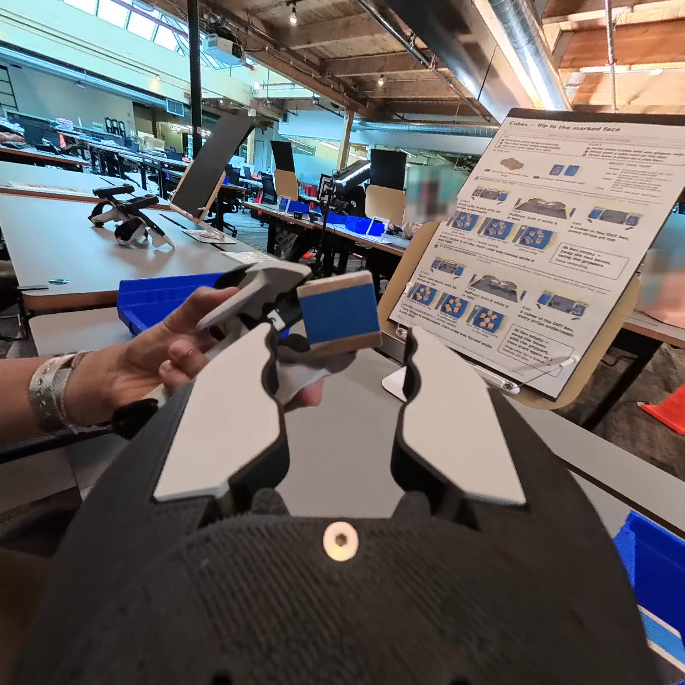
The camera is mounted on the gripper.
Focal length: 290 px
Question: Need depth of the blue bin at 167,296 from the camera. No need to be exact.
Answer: 0.63 m.

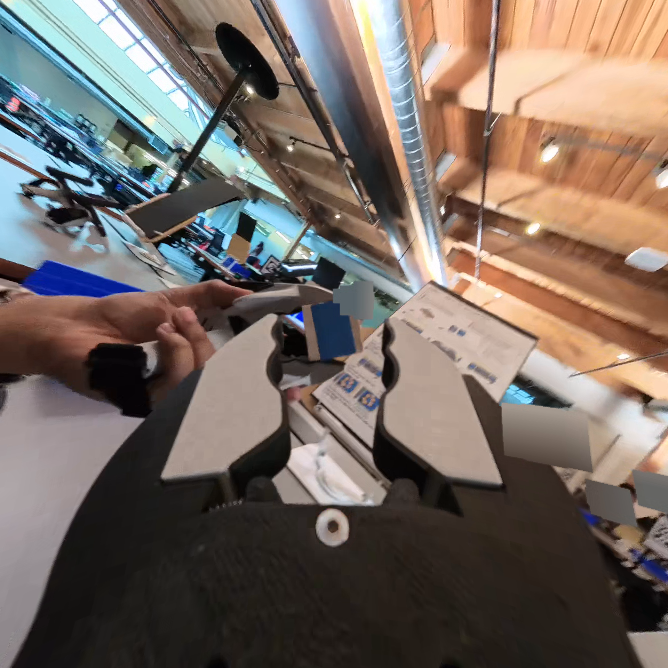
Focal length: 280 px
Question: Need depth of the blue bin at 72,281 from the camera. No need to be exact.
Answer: 0.52 m.

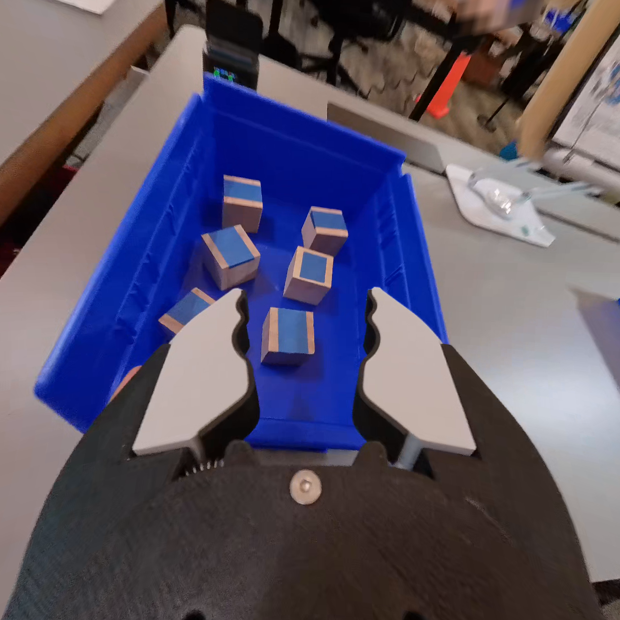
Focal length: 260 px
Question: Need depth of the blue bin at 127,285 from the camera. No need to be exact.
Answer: 0.15 m.

